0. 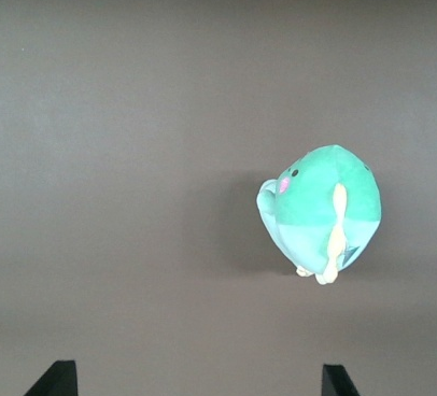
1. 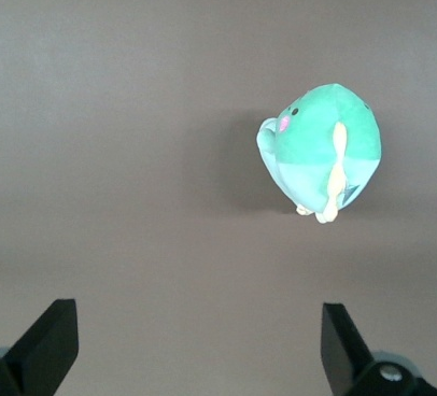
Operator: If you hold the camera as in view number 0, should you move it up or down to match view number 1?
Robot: Down
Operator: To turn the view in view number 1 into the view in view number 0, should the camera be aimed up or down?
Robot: Up
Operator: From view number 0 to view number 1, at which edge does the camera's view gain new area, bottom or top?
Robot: Bottom
